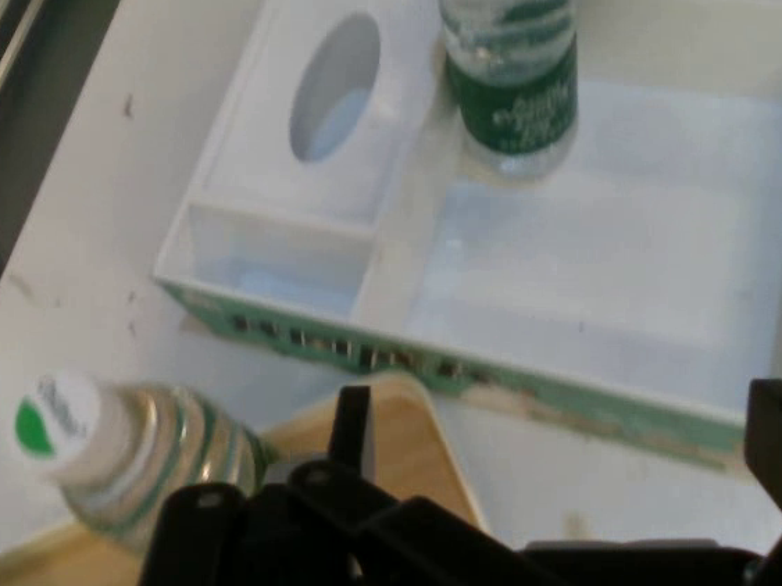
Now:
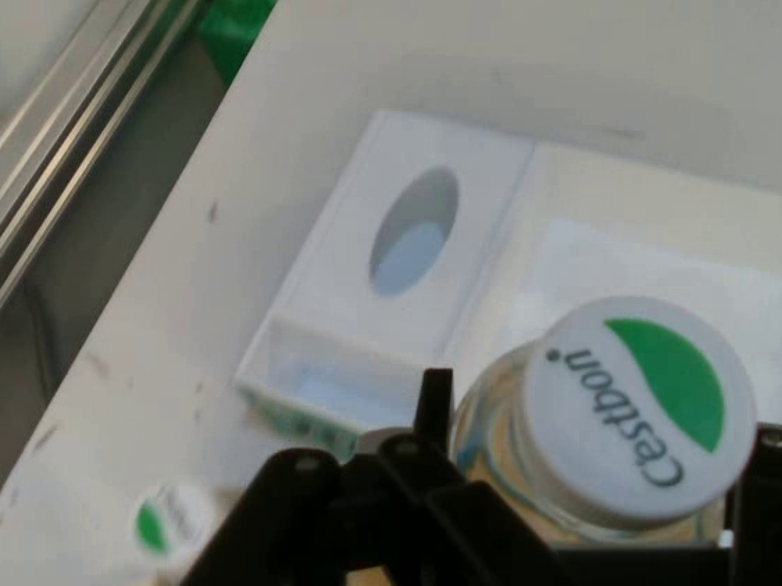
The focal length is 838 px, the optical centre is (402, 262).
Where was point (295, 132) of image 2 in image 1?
[206, 10]
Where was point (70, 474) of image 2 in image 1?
[5, 403]
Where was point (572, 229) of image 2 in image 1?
hidden
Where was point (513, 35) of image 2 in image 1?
out of view
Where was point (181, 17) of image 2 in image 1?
out of view
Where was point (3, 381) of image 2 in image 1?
out of view
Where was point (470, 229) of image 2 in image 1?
[396, 79]
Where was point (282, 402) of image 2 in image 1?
[208, 291]
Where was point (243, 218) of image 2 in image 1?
[160, 110]
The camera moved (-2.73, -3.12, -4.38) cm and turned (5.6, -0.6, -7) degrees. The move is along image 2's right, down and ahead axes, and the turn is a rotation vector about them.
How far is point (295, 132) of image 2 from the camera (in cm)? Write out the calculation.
Match in image 1: (206, 10)
Lens distortion: small
Corrected for the turn = (206, 10) rotated by (-5.6, 0.6, 7) degrees = (246, 77)
Disparity in y = 77 - 132 = -55 px
Pixels from centre = 77 - 262 = -185 px
Depth = (focal length * move down - pixels from centre * move ahead) / disparity = (838 * (-3.12) - (-185) * (-4.38)) / (-55) = (-2614.56 - 810.3) / (-55) = -3424.86 / (-55) = 62.3 cm
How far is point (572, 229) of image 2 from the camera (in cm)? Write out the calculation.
Match in image 1: hidden, so can't triangulate
Depth ~ 53.5 cm
